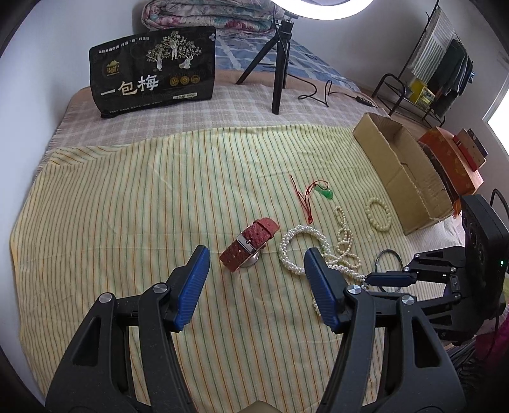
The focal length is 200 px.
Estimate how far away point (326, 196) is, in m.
0.27
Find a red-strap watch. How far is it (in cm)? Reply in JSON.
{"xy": [253, 238], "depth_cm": 15.8}
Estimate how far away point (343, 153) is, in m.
0.33
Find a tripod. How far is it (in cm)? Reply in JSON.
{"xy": [283, 35], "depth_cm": 27.3}
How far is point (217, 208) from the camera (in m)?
0.22
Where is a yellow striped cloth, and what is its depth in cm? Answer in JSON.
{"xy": [110, 218], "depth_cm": 18.0}
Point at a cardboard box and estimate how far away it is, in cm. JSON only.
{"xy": [414, 187], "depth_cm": 23.6}
